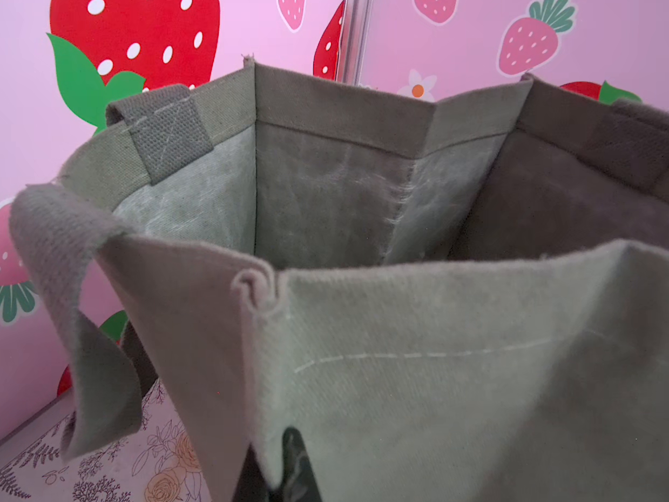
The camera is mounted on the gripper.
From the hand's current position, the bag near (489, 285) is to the right.
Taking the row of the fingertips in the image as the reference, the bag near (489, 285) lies above it.
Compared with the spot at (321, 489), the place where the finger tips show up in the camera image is higher.
